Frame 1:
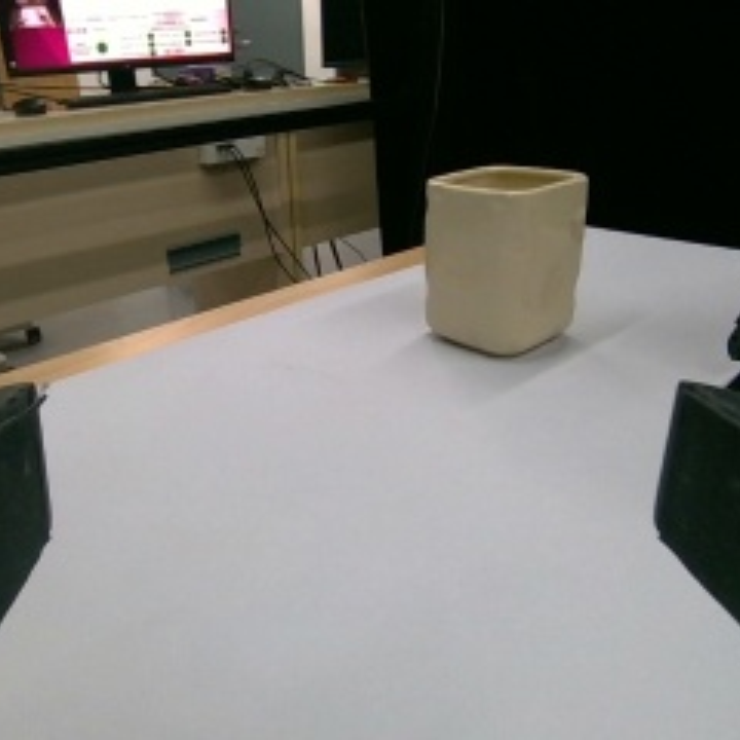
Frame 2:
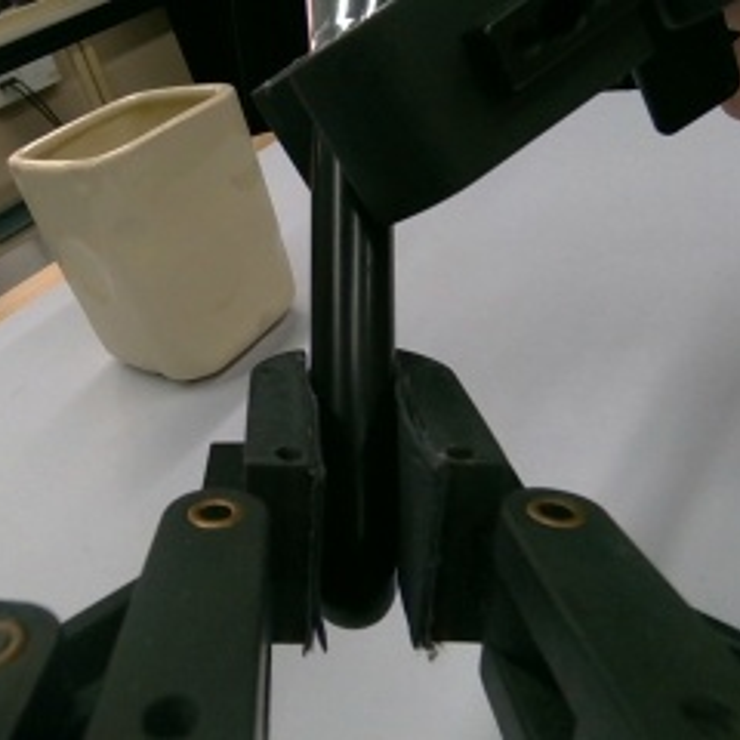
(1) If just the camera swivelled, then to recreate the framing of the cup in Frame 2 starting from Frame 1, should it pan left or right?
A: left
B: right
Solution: B: right
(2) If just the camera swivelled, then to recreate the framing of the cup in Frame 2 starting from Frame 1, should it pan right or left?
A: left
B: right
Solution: B: right
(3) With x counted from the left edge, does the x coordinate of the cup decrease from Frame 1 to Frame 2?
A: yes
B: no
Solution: A: yes
